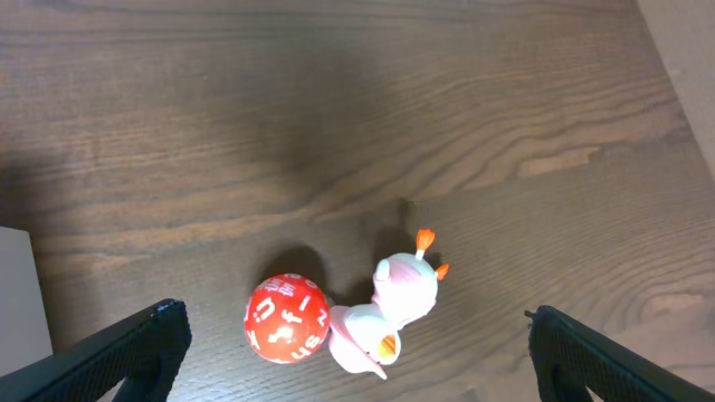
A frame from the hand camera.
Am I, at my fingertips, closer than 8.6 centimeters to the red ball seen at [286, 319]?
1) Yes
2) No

2) No

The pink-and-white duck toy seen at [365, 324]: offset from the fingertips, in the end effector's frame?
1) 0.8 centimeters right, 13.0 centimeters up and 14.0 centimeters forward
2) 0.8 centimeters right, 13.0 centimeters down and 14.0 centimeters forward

2) 0.8 centimeters right, 13.0 centimeters down and 14.0 centimeters forward

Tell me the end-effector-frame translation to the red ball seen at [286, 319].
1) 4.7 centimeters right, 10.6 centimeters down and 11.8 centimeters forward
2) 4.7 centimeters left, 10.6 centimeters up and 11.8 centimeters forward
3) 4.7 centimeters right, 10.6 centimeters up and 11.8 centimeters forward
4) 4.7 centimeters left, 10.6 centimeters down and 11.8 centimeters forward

4) 4.7 centimeters left, 10.6 centimeters down and 11.8 centimeters forward

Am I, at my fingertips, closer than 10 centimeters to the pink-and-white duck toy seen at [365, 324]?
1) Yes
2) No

2) No

